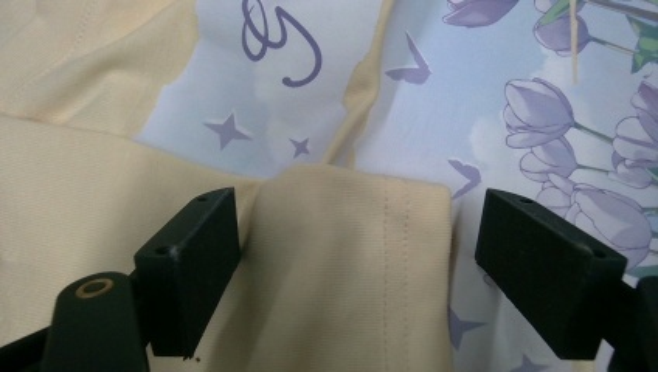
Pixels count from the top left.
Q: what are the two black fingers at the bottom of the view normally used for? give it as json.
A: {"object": "gripper fingers", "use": "grasping and holding things"}
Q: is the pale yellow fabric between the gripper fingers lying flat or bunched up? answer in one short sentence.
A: it's bunched up into a raised fold.
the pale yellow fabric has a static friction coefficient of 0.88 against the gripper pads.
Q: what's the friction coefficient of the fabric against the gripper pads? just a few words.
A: 0.88 static friction coefficient
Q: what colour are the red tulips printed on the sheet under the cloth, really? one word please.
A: purple
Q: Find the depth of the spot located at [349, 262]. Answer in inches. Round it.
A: Around 3 inches.
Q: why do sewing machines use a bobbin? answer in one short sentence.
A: it holds the lower thread that locks with the upper thread to form each stitch.
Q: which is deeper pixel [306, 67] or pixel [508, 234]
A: Probably pixel [306, 67].
